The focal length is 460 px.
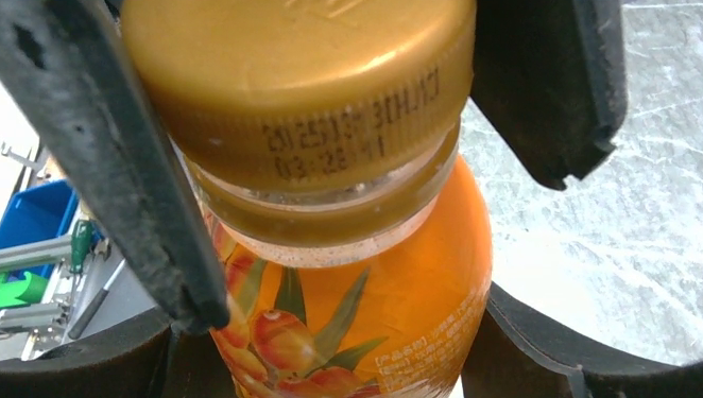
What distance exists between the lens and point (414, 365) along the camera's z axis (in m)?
0.086

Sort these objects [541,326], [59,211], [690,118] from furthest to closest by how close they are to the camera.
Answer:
[59,211] > [690,118] > [541,326]

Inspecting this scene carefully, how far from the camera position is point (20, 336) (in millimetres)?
758

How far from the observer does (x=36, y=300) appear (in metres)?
0.772

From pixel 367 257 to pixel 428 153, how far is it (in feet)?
0.066

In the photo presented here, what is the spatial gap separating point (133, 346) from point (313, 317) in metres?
0.031

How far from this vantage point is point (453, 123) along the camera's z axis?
61mm

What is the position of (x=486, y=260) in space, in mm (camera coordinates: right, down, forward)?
(28, 13, 92)

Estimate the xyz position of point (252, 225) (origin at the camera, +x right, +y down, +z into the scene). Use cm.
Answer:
(-1.4, 0.4, 6.4)

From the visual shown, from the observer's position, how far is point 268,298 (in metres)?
0.076

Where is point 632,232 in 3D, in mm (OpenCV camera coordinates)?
(290, 35, 459)

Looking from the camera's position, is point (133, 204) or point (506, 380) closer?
point (133, 204)

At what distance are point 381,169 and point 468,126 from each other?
0.586 meters

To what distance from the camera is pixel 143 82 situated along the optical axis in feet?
0.154

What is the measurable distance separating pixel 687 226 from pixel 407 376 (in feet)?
1.575

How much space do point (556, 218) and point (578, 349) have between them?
46.5 cm

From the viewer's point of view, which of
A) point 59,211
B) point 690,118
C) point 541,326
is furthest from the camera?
point 59,211

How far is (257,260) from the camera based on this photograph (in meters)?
0.075

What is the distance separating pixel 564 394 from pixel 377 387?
38 mm

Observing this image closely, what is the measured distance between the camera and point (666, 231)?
44.6cm

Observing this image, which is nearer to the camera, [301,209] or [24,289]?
[301,209]

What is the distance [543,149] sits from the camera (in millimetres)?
62
